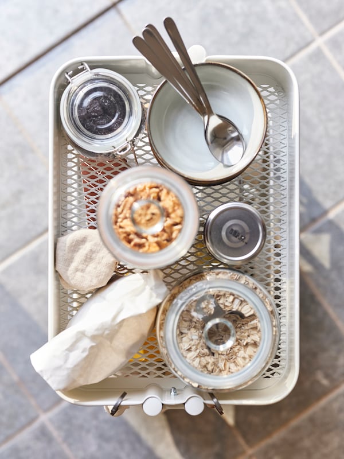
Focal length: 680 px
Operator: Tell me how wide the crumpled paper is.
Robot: approximately 75 mm
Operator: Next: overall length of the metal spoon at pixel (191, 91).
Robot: approximately 171 mm
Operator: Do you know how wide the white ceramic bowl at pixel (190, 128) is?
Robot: approximately 132 mm
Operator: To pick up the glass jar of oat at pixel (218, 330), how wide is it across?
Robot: approximately 128 mm
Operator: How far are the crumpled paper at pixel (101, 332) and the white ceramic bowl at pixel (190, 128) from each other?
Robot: approximately 241 mm
